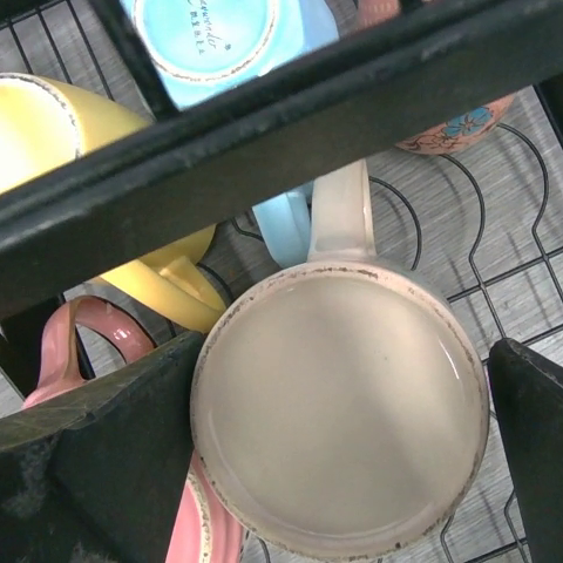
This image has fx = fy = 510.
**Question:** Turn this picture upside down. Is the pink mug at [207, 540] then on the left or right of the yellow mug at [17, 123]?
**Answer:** left

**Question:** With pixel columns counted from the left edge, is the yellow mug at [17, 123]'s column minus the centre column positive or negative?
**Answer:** negative

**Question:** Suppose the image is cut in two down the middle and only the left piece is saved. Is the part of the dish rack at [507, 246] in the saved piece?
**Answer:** no

